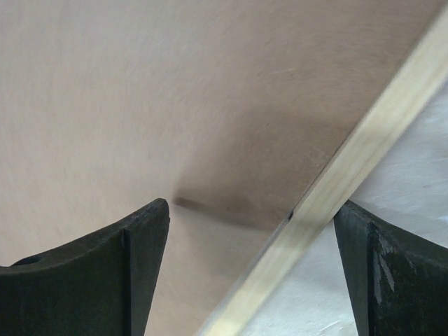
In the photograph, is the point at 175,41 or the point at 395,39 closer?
the point at 395,39

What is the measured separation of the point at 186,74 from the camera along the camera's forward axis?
0.455 ft

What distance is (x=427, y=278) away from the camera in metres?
0.06

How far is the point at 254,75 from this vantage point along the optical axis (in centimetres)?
13.1

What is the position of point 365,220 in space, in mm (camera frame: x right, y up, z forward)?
(51, -19, 104)

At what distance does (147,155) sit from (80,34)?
6.2 cm

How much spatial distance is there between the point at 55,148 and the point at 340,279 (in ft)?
0.56

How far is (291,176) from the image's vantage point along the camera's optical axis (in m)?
0.14

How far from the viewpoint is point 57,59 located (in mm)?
154

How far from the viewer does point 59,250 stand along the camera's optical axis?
0.09m

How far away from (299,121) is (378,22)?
0.159 feet

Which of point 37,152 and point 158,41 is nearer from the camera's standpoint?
point 158,41

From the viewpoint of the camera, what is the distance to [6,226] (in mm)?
211

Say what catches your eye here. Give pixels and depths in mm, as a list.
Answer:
- rail (371, 133): 122 mm

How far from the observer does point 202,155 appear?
0.497 ft

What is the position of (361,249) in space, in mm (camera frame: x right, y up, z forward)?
(50, -30, 106)

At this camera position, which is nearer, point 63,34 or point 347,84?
point 347,84

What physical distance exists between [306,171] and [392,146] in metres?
0.04
